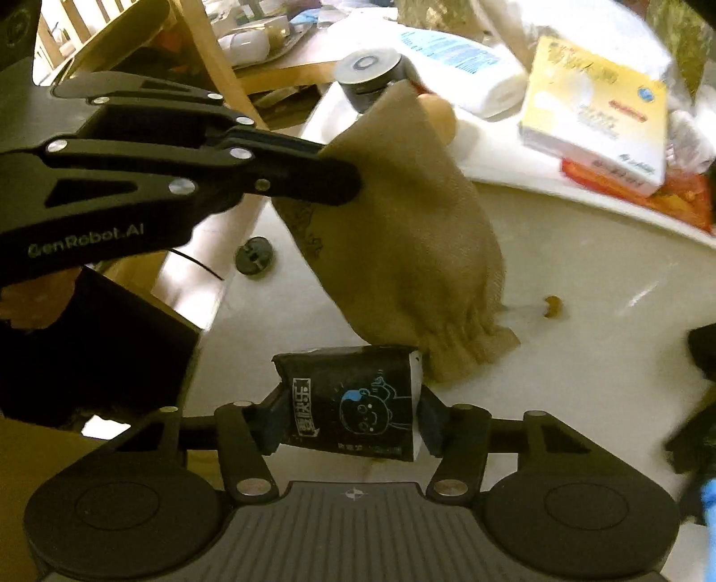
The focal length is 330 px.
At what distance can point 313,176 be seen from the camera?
113mm

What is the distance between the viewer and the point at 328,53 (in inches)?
18.26

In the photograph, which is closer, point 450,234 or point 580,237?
point 450,234

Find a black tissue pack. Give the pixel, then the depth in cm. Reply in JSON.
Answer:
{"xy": [353, 398], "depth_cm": 11.8}

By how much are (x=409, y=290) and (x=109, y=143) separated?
12.5 centimetres

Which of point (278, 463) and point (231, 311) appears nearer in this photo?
point (278, 463)

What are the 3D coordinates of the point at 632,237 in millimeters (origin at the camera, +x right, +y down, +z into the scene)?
(182, -49, 160)

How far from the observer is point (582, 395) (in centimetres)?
14.6

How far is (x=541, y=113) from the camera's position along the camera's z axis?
6.61 inches

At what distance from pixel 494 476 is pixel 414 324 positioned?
3.55 inches

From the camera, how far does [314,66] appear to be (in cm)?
47.2

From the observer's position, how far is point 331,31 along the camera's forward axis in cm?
26.9

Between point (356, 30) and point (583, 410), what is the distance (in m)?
0.388

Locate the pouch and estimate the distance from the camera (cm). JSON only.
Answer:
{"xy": [402, 250], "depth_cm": 13.0}

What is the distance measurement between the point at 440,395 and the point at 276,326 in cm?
10.8

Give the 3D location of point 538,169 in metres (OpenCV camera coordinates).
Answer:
(0.123, -0.096, 0.186)

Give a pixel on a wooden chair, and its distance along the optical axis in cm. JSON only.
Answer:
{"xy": [210, 57], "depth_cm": 35.0}

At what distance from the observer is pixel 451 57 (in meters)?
0.195

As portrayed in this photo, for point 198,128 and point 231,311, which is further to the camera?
point 231,311

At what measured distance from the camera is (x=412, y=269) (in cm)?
13.3
